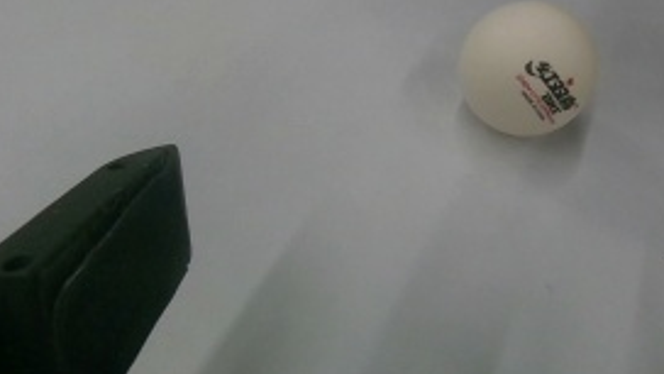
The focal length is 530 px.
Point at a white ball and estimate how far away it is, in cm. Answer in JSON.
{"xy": [528, 64], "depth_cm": 14.1}
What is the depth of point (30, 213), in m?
0.134
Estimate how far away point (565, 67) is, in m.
0.141
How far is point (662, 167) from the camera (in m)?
0.168
